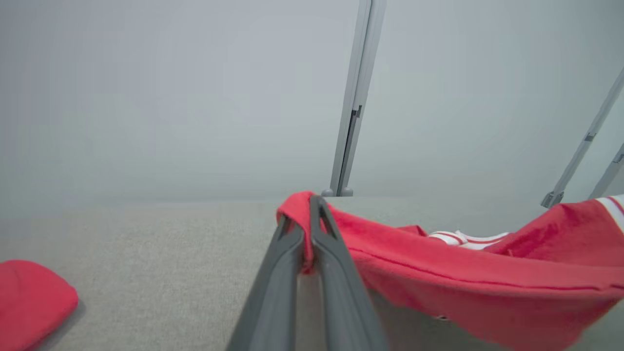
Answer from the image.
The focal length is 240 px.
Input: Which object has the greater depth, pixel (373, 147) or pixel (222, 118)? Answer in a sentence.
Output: In terms of distance to the camera, between pixel (373, 147) and pixel (222, 118) the larger belongs to pixel (373, 147).
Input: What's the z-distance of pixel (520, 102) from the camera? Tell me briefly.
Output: The photo places pixel (520, 102) at a depth of 736 mm.
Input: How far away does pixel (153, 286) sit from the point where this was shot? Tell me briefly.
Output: Along the camera's viewing axis, pixel (153, 286) is 236 mm out.
